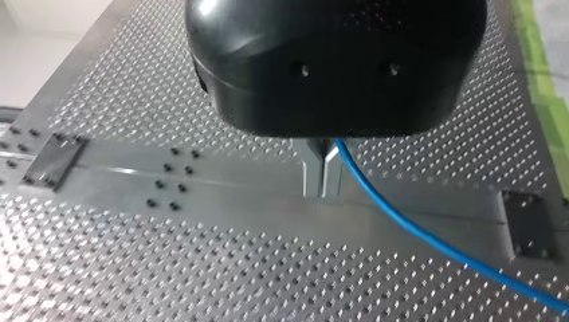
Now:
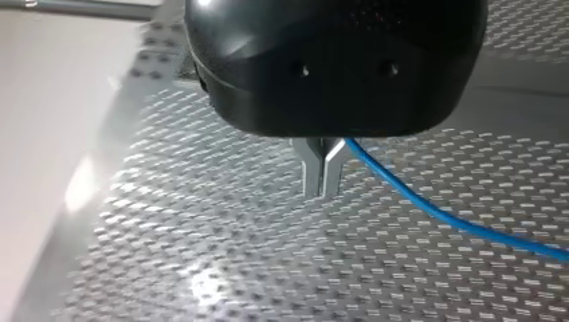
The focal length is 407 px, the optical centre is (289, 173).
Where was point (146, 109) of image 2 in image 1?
out of view
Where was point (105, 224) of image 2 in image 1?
out of view
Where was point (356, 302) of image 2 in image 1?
out of view
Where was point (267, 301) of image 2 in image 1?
out of view
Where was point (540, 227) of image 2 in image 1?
out of view
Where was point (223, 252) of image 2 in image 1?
out of view
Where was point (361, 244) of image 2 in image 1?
out of view
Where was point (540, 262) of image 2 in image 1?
out of view
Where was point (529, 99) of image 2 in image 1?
[351, 211]
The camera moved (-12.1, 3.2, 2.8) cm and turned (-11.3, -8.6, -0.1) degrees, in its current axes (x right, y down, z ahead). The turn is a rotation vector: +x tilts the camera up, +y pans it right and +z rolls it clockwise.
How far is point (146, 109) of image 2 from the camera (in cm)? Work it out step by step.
Match in image 1: out of view, so can't triangulate
Estimated depth: about 53.1 cm
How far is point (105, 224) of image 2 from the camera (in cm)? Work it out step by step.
Match in image 1: out of view, so can't triangulate
Estimated depth: about 46.1 cm
